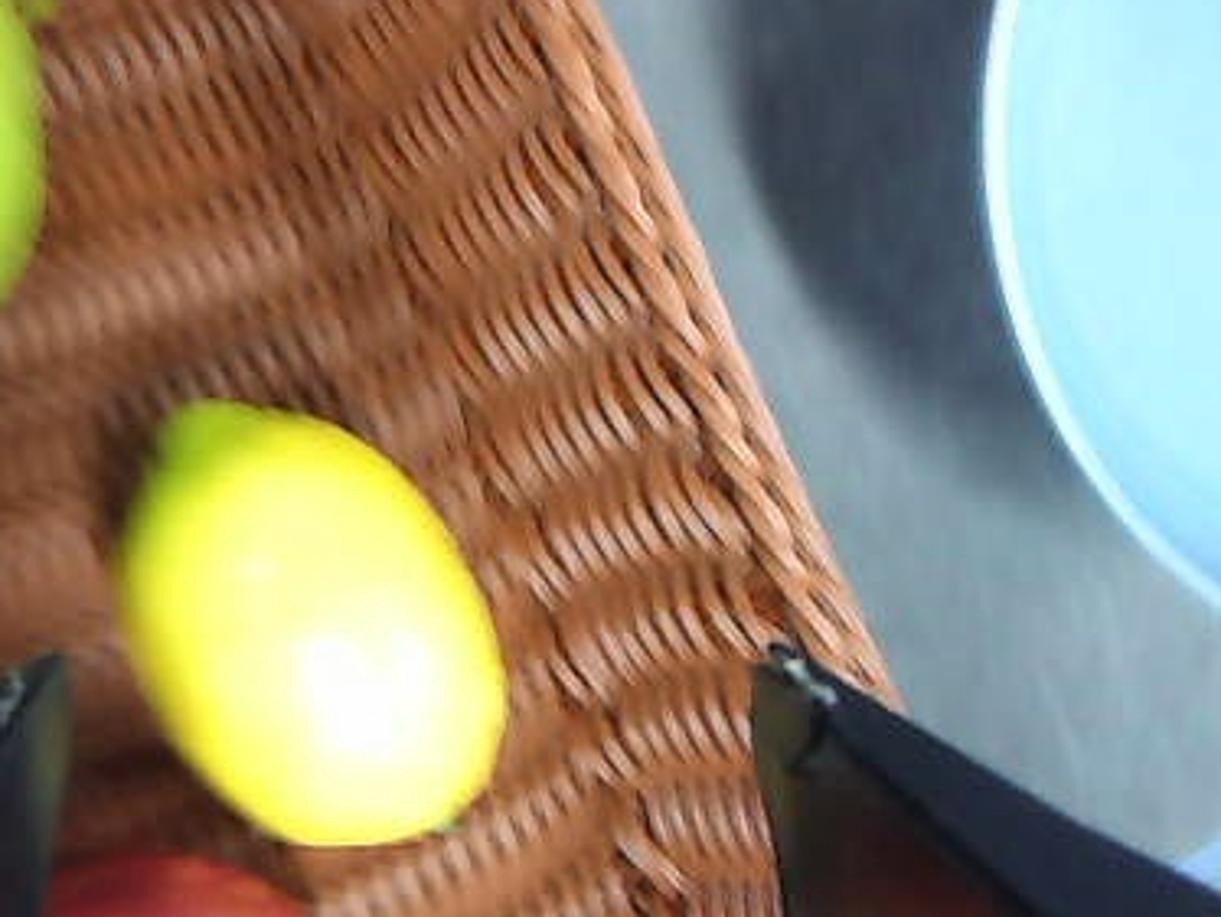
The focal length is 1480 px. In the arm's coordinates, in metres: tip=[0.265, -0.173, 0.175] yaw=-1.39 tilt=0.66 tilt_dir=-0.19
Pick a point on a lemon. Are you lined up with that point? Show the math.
Lemon: at (311, 624)
Going straight down, the gripper lands at: (232, 736)
Offset right in the image ≈ 0.011 m
Offset up in the image ≈ 0.017 m
Image right, in the arm's axes = (cos(yaw), sin(yaw)) = (cos(-1.39), sin(-1.39)) = (0.180, -0.984)
Image up, in the arm's axes = (-sin(yaw), cos(yaw)) = (0.984, 0.180)
Move = offset right × image right + offset up × image up = 0.011 × (0.180, -0.984) + 0.017 × (0.984, 0.180) = (0.019, -0.008) m
New position = tip + move = (0.265, -0.173) + (0.019, -0.008) = (0.284, -0.181) m
Distance to move = √(0.019² + (-0.008)²) = 0.021 m
Lined up (within 0.02 m)? 0.021 ≥ 0.02, so no
